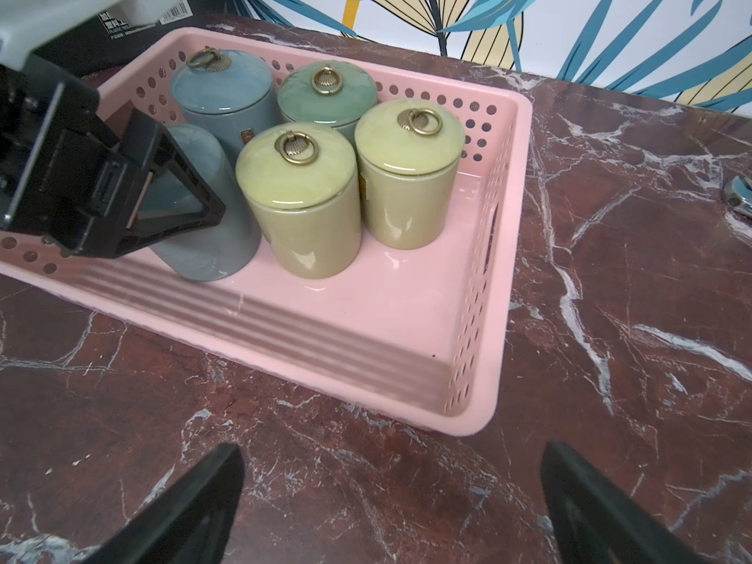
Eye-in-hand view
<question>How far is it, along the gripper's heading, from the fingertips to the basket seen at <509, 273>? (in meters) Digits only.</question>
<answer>0.101</answer>
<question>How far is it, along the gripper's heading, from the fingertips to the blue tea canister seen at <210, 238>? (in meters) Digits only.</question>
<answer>0.158</answer>
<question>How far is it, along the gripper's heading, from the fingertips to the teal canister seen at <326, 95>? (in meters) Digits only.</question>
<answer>0.212</answer>
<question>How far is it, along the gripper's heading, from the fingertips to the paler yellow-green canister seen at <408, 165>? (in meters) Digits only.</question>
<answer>0.161</answer>
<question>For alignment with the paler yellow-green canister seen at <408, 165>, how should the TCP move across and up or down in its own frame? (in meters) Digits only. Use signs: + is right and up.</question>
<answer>(0.010, 0.055)</answer>
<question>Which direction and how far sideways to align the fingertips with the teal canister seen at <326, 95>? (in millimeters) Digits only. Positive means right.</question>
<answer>-51</answer>
